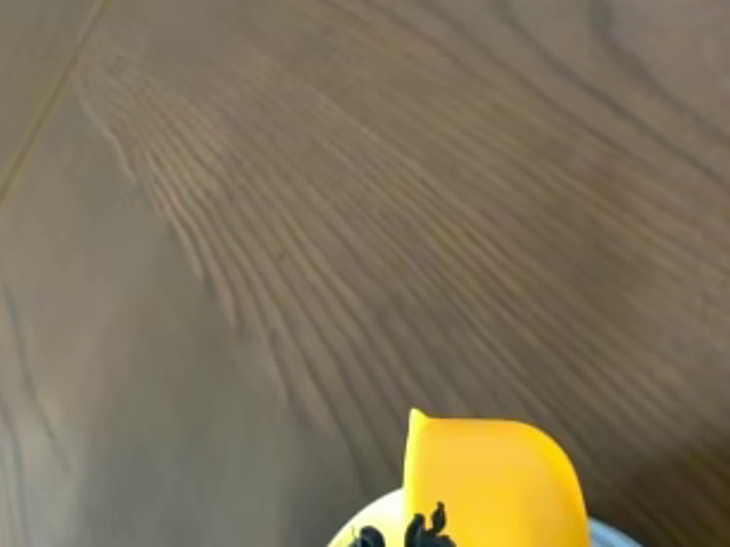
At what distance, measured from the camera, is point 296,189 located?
0.469 metres

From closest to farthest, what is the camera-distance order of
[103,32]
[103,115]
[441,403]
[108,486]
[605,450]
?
[605,450] < [441,403] < [108,486] < [103,115] < [103,32]

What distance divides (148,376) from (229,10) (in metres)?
0.293

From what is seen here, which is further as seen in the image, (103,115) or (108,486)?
(103,115)

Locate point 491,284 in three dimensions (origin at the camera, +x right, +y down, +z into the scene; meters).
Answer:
(0.056, 0.005, 0.339)

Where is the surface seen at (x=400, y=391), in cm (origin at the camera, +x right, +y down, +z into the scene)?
(1.7, 5.5, 35.6)

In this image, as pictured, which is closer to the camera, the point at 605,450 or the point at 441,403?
the point at 605,450

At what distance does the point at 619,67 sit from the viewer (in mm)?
330

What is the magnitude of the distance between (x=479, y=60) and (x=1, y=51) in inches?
24.09

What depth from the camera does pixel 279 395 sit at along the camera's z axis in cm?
41.5

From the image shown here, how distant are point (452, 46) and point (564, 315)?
0.574 feet

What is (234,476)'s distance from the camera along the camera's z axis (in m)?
0.420

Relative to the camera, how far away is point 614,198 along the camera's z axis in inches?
12.18

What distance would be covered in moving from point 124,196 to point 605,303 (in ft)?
1.486

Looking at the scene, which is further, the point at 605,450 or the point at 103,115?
the point at 103,115

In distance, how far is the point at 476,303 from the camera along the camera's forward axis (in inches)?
13.43

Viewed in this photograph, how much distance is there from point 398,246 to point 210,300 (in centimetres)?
16.0

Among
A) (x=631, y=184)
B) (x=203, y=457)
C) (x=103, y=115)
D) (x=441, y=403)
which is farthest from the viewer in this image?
(x=103, y=115)

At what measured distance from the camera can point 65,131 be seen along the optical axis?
789mm

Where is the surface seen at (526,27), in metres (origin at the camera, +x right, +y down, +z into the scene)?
(0.078, -0.118, 0.378)

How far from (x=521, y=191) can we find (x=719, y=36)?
0.319ft

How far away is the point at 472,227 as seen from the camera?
359 mm

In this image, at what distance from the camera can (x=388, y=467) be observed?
0.344 meters
